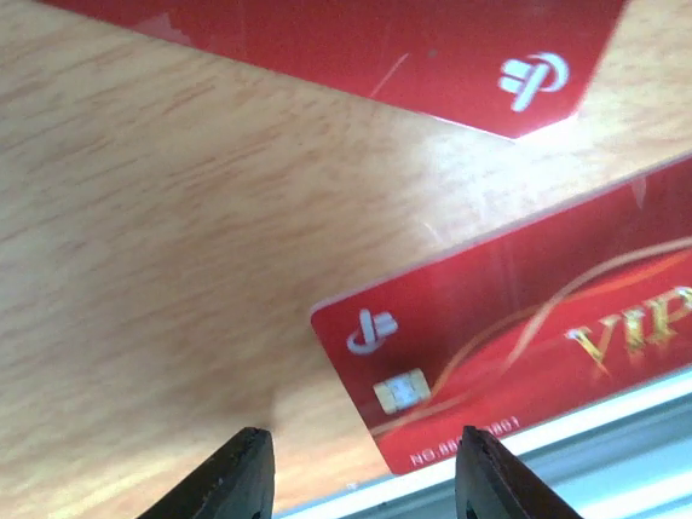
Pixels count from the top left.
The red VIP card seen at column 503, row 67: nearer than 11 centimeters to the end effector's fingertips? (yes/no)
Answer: Yes
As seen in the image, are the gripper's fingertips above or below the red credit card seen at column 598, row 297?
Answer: Below
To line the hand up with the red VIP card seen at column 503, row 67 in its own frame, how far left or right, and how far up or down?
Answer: Right: 2.1 centimeters, then up: 7.1 centimeters
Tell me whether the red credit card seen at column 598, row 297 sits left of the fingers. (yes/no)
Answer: No
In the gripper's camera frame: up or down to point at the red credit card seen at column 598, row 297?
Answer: up
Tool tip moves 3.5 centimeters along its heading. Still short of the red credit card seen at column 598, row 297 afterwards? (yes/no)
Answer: No
